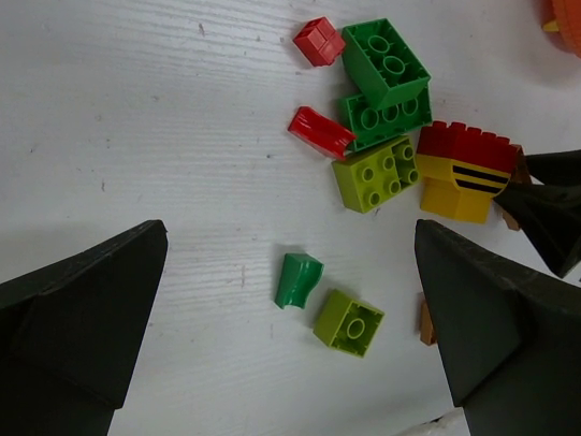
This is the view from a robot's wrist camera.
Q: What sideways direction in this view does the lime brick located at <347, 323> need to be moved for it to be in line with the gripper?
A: Left
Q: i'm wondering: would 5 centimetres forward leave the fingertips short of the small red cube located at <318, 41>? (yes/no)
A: Yes
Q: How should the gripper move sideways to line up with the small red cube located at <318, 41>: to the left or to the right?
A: Right
